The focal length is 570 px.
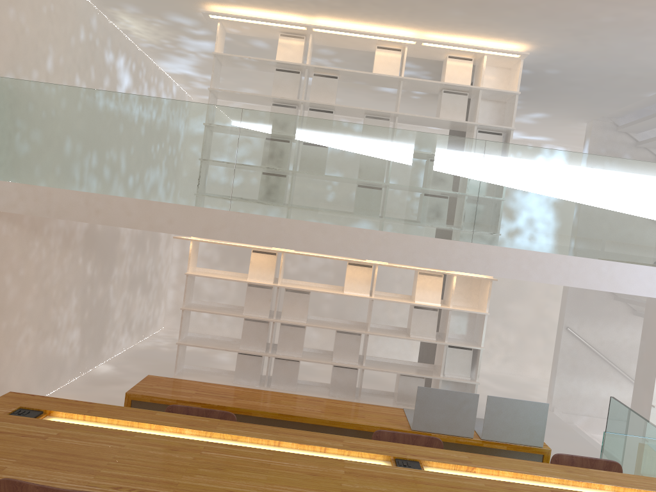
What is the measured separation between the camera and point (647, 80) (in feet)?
18.5

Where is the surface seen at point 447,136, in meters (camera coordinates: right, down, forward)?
(0.88, -0.81, 4.20)

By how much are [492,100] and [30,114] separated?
4089 millimetres

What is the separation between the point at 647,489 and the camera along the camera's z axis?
2.14 m

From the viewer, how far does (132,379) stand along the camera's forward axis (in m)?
6.55

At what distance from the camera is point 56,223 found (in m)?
5.40

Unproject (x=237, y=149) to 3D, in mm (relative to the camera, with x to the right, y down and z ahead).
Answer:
(-669, -716, 4220)

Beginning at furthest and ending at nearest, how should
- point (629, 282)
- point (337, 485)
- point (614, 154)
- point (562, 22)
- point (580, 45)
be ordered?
point (614, 154), point (580, 45), point (562, 22), point (629, 282), point (337, 485)

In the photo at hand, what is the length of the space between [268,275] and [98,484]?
3.79 meters

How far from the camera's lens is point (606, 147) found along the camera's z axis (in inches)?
294

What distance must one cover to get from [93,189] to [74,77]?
5.78 feet

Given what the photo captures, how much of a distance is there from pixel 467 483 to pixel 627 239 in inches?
117

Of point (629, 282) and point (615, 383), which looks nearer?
point (629, 282)

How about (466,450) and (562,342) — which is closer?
(466,450)

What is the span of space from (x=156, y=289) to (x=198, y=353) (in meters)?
1.38

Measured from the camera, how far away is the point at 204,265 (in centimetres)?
950

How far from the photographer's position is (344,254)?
412 cm

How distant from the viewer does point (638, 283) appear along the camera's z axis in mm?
4110

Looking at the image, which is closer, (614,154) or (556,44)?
(556,44)

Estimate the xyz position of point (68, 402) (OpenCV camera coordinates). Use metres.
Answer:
(-1.03, 0.62, 2.25)

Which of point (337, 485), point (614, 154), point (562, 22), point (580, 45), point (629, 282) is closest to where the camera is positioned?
point (337, 485)

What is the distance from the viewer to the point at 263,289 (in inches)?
214

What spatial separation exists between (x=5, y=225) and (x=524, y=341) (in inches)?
310
